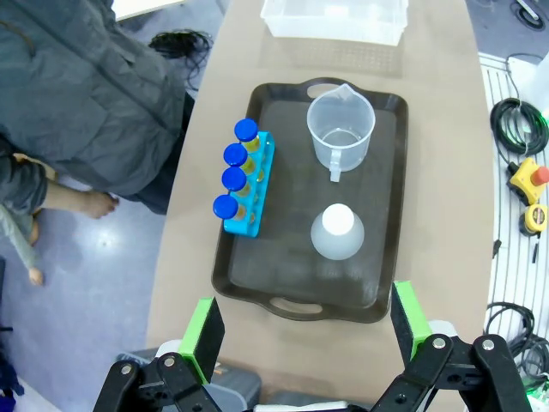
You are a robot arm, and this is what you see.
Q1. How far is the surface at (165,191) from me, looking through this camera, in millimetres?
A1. 771

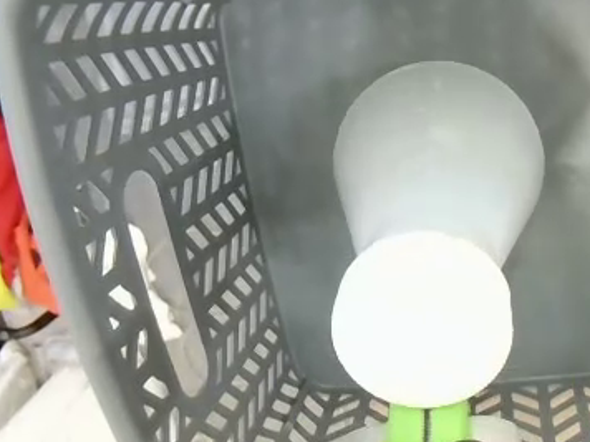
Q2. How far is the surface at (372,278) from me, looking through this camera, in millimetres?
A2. 119

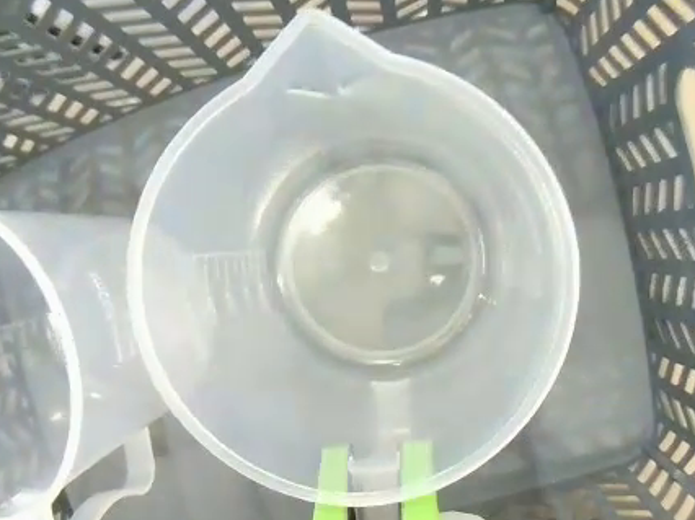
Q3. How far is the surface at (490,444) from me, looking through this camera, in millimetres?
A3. 117

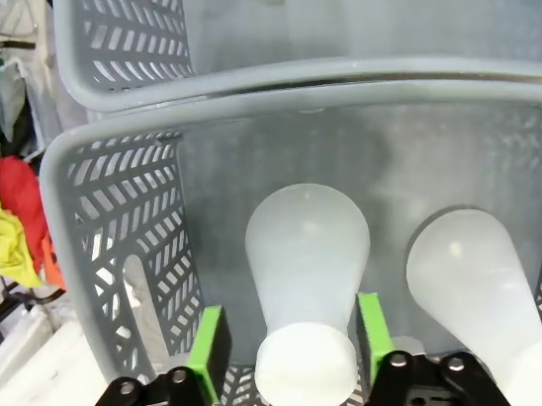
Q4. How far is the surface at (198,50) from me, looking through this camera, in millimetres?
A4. 222

